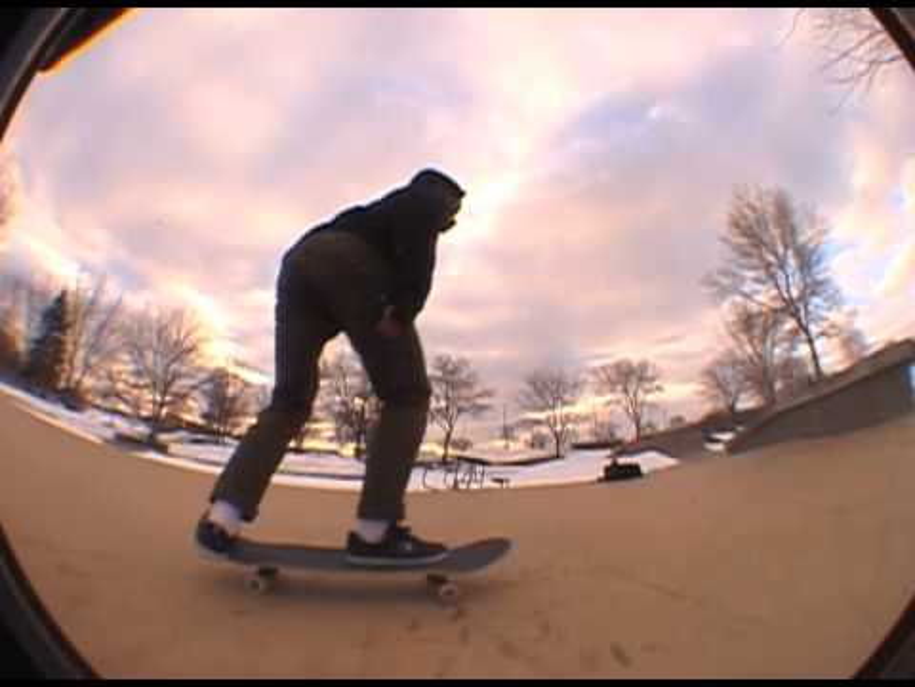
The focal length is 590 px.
Determine the physical width of the skateboarder at <384, 334>. Answer: The width of the skateboarder at <384, 334> is 0.45 meters.
How far is the hooded jacket at <405, 235> from me, looking through this camera? Answer: From where the picture was taken, the hooded jacket at <405, 235> is about 1.65 meters away.
